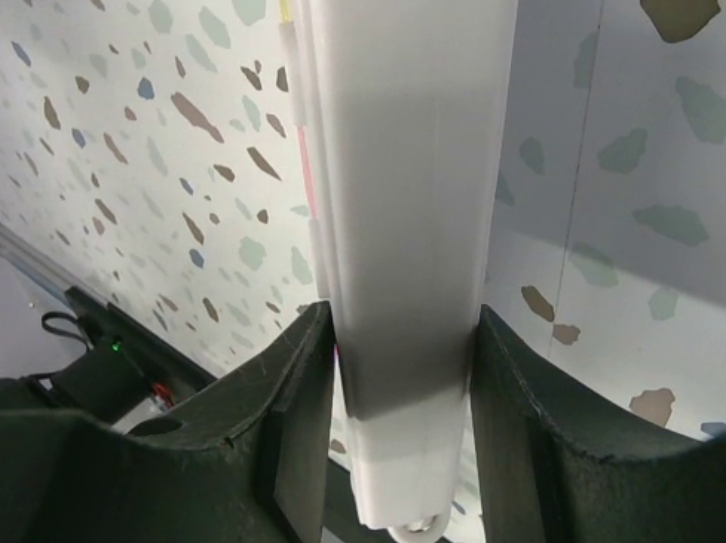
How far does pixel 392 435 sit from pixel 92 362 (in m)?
0.42

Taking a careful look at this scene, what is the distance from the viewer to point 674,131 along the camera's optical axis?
0.12 meters

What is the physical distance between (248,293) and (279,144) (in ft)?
0.39

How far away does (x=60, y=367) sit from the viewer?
817 mm

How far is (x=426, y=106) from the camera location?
79 mm

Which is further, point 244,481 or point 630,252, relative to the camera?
point 630,252

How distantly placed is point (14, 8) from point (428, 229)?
0.30m

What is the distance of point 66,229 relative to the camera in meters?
0.48

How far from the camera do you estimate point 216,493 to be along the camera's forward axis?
5.7 cm

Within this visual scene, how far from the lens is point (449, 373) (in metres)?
0.12

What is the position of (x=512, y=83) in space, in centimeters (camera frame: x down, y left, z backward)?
(-4.6, -3.7, -13.8)

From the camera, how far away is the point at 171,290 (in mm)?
393

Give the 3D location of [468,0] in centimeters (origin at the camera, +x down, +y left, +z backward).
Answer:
(-3.3, -1.3, -6.9)

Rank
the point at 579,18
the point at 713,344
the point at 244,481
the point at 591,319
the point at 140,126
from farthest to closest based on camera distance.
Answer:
the point at 140,126, the point at 591,319, the point at 713,344, the point at 579,18, the point at 244,481

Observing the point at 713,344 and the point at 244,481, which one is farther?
the point at 713,344

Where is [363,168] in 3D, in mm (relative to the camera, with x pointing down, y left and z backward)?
(-15, 0, -85)

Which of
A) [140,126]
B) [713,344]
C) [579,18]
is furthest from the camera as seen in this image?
[140,126]

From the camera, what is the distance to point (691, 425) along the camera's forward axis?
16.4 cm

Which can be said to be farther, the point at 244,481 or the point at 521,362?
the point at 521,362

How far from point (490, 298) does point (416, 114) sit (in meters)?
0.12

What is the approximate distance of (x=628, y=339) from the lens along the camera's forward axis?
16.1cm

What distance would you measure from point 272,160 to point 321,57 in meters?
0.16
